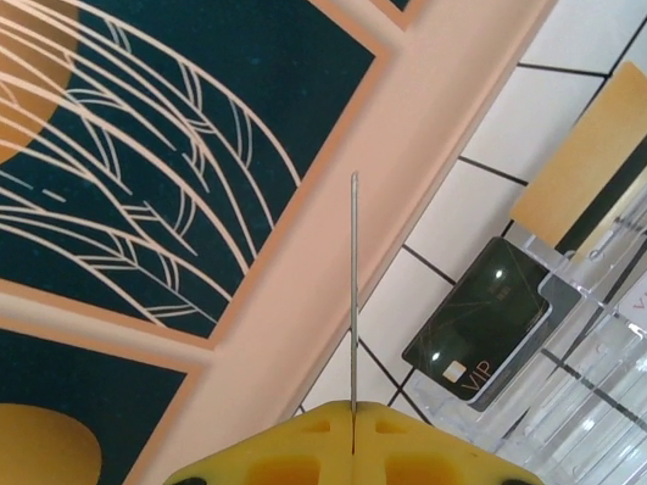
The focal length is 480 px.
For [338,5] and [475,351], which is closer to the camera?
[475,351]

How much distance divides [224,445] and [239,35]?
41.3cm

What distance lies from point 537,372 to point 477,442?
2.61 inches

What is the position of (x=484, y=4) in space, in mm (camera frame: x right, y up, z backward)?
(148, 218, -436)

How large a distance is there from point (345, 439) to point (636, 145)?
22.5 cm

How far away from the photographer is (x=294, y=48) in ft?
1.29

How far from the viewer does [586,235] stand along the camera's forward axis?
0.783 feet

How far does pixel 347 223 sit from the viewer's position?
0.47 meters

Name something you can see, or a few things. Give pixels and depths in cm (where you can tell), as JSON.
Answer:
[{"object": "thin card", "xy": [353, 288]}, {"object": "clear plastic box", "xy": [642, 360]}, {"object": "black VIP card", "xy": [479, 323], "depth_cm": 24.5}, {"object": "tan-gold credit card", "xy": [587, 165], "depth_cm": 22.6}]

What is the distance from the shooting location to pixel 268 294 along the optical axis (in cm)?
47.5

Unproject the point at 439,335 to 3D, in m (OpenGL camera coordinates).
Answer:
(0.061, -0.049, -0.249)

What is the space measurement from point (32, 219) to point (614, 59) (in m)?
0.46

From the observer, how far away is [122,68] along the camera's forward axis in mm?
356

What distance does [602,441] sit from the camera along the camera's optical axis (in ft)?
0.87

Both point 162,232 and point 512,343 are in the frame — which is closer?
point 512,343

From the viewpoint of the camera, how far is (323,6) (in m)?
0.39

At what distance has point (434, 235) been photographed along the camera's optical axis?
17.36 inches
